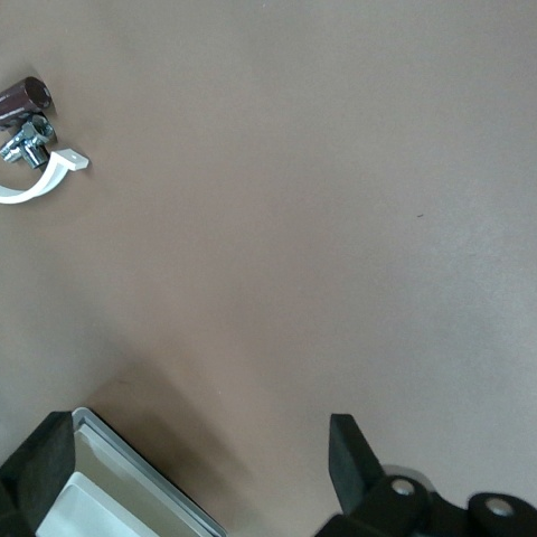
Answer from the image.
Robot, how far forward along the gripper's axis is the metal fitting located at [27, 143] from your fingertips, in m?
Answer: 0.260
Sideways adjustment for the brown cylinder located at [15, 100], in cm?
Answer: left 18.0
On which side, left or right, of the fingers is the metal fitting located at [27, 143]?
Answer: left
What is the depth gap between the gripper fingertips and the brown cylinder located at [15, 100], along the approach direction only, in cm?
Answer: 23.6
